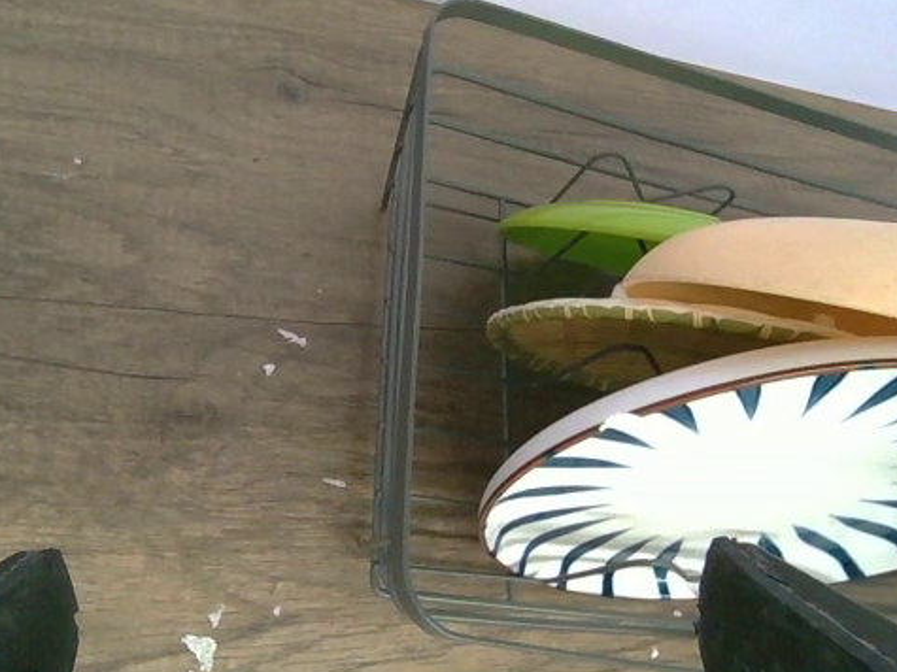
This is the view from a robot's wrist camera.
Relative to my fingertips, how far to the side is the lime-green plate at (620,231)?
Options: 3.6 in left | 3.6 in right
3.6 in right
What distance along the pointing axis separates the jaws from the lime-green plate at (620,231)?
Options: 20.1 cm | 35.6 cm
20.1 cm
